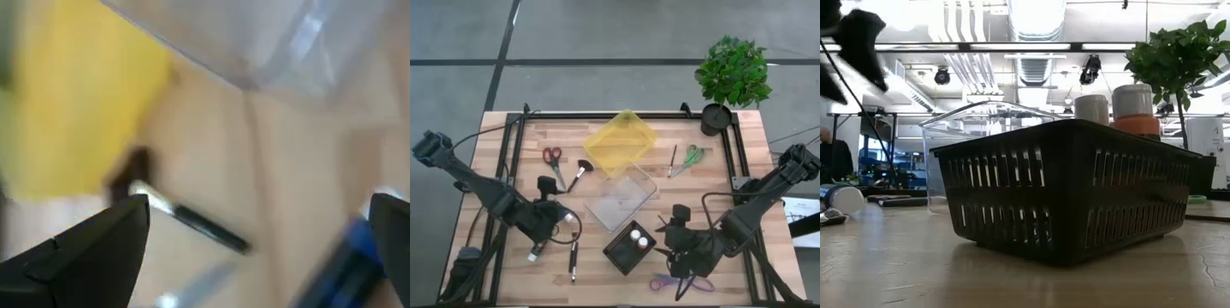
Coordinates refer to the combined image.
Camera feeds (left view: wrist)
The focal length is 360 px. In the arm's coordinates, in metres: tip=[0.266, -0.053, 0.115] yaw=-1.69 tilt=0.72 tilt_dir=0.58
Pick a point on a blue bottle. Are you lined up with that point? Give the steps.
Blue bottle: at (340, 281)
Where the gripper would land, going straight down: (352, 208)
Gap right in the picture ≈ -0.003 m
Gap up in the picture ≈ -0.041 m
Picture right, in the arm's axes = (cos(yaw), sin(yaw)) = (cos(-1.69), sin(-1.69)) = (-0.119, -0.993)
Picture up, in the arm's axes = (-sin(yaw), cos(yaw)) = (0.993, -0.119)
Move = gap right * picture right + gap up * picture up = -0.003 * (-0.119, -0.993) + (-0.041) * (0.993, -0.119) = (-0.040, 0.008) m
New position = tip + move = (0.266, -0.053) + (-0.040, 0.008) = (0.226, -0.045) m
Length of the move = sqrt((-0.040)^2 + 0.008^2) = 0.041 m
Lined up (within 0.02 m)? 0.041 >= 0.02, so no
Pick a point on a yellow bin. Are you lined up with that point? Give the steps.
Yellow bin: at (53, 108)
Where the gripper would land, going straight down: (352, 208)
Gap right in the picture ≈ -0.329 m
Gap up in the picture ≈ 0.115 m
Picture right, in the arm's axes = (cos(yaw), sin(yaw)) = (cos(-1.69), sin(-1.69)) = (-0.119, -0.993)
Picture up, in the arm's axes = (-sin(yaw), cos(yaw)) = (0.993, -0.119)
Move = gap right * picture right + gap up * picture up = -0.329 * (-0.119, -0.993) + 0.115 * (0.993, -0.119) = (0.153, 0.313) m
New position = tip + move = (0.266, -0.053) + (0.153, 0.313) = (0.419, 0.260) m
Length of the move = sqrt(0.153^2 + 0.313^2) = 0.348 m
Lined up (within 0.02 m)? 0.348 >= 0.02, so no
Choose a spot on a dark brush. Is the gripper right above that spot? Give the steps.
Dark brush: at (192, 222)
Where the gripper would land, going straight down: (352, 208)
Gap right in the picture ≈ -0.121 m
Gap up in the picture ≈ -0.010 m
Picture right, in the arm's axes = (cos(yaw), sin(yaw)) = (cos(-1.69), sin(-1.69)) = (-0.119, -0.993)
Picture up, in the arm's axes = (-sin(yaw), cos(yaw)) = (0.993, -0.119)
Move = gap right * picture right + gap up * picture up = -0.121 * (-0.119, -0.993) + (-0.010) * (0.993, -0.119) = (0.004, 0.121) m
New position = tip + move = (0.266, -0.053) + (0.004, 0.121) = (0.270, 0.068) m
Length of the move = sqrt(0.004^2 + 0.121^2) = 0.121 m
Lined up (within 0.02 m)? 0.121 >= 0.02, so no
